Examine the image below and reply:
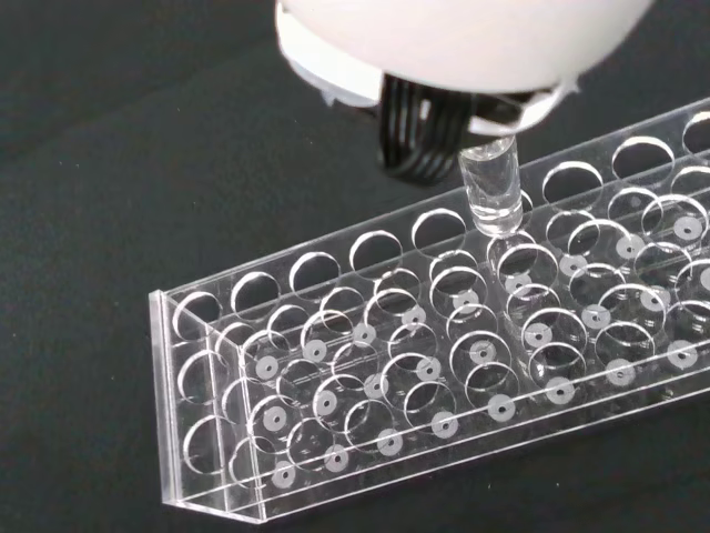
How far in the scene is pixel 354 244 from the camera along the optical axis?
25.6 centimetres

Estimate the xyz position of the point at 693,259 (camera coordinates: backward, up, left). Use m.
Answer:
(-0.277, 0.003, -0.136)

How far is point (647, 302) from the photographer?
0.276m

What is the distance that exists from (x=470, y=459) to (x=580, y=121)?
16.5cm

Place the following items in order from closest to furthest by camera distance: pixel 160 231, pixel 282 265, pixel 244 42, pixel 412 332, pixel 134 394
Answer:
pixel 282 265 → pixel 412 332 → pixel 134 394 → pixel 160 231 → pixel 244 42

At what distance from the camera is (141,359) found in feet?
1.104

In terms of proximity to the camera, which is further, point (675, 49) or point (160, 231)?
point (160, 231)

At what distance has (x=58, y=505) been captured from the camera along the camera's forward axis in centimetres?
31.6

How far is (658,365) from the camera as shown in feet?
0.875

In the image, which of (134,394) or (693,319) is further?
(134,394)

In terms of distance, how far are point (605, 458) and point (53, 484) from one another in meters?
0.246

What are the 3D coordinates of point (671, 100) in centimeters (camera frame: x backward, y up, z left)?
(-31.3, 7.7, -14.3)

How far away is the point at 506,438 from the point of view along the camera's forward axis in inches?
10.72

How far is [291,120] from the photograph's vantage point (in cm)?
37.3

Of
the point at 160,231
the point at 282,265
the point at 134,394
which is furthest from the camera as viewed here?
the point at 160,231

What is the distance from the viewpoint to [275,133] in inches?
14.64

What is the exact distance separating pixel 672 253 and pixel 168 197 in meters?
0.255

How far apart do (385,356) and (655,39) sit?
0.201 metres

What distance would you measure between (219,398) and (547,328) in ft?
0.454

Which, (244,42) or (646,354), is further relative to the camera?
(244,42)

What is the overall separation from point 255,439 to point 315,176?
0.449ft

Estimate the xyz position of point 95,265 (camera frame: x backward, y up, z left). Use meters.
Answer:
(-0.370, 0.001, 0.142)

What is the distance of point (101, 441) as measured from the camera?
0.324 meters
